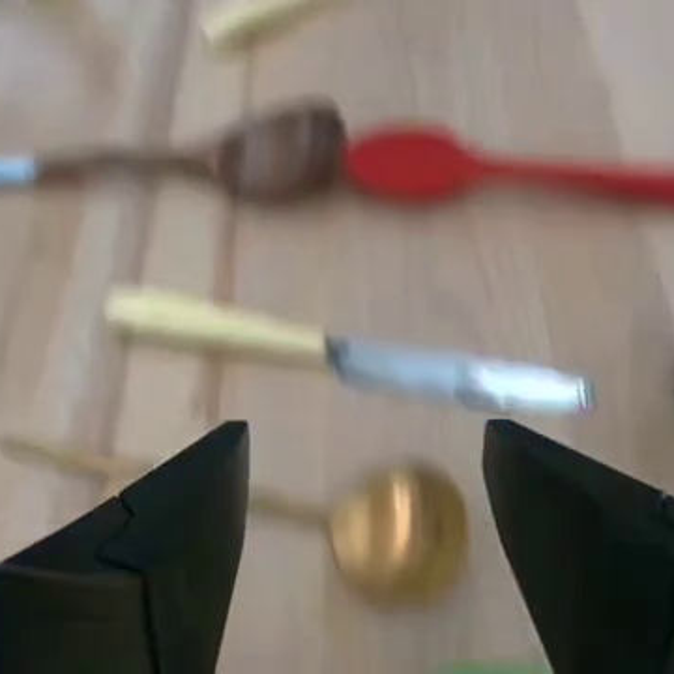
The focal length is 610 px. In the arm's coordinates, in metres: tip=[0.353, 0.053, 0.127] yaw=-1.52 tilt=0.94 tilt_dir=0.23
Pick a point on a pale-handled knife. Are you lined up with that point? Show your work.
Pale-handled knife: pixel (487, 384)
Where the gripper would land if lowered straight down: (417, 564)
Gap right in the picture ≈ 0.033 m
Gap up in the picture ≈ 0.071 m
Picture right, in the arm's axes = (cos(yaw), sin(yaw)) = (cos(-1.52), sin(-1.52)) = (0.051, -0.999)
Picture up, in the arm's axes = (-sin(yaw), cos(yaw)) = (0.999, 0.051)
Move = gap right × picture right + gap up × picture up = 0.033 × (0.051, -0.999) + 0.071 × (0.999, 0.051) = (0.073, -0.029) m
New position = tip + move = (0.353, 0.053) + (0.073, -0.029) = (0.426, 0.024) m
Length of the move = √(0.073² + (-0.029)²) = 0.079 m
Lined up (within 0.02 m)? 0.079 ≥ 0.02, so no
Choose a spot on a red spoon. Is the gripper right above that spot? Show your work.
Red spoon: pixel (409, 161)
Where the gripper would land if lowered straight down: (417, 564)
Gap right in the picture ≈ 0.013 m
Gap up in the picture ≈ 0.185 m
Picture right, in the arm's axes = (cos(yaw), sin(yaw)) = (cos(-1.52), sin(-1.52)) = (0.051, -0.999)
Picture up, in the arm's axes = (-sin(yaw), cos(yaw)) = (0.999, 0.051)
Move = gap right × picture right + gap up × picture up = 0.013 × (0.051, -0.999) + 0.185 × (0.999, 0.051) = (0.185, -0.004) m
New position = tip + move = (0.353, 0.053) + (0.185, -0.004) = (0.538, 0.049) m
Length of the move = √(0.185² + (-0.004)²) = 0.185 m
Lined up (within 0.02 m)? 0.185 ≥ 0.02, so no
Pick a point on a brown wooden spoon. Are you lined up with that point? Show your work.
Brown wooden spoon: pixel (272, 160)
Where the gripper would land if lowered straight down: (417, 564)
Gap right in the picture ≈ -0.053 m
Gap up in the picture ≈ 0.197 m
Picture right, in the arm's axes = (cos(yaw), sin(yaw)) = (cos(-1.52), sin(-1.52)) = (0.051, -0.999)
Picture up, in the arm's axes = (-sin(yaw), cos(yaw)) = (0.999, 0.051)
Move = gap right × picture right + gap up × picture up = -0.053 × (0.051, -0.999) + 0.197 × (0.999, 0.051) = (0.194, 0.063) m
New position = tip + move = (0.353, 0.053) + (0.194, 0.063) = (0.547, 0.116) m
Length of the move = √(0.194² + 0.063²) = 0.204 m
Lined up (within 0.02 m)? 0.204 ≥ 0.02, so no
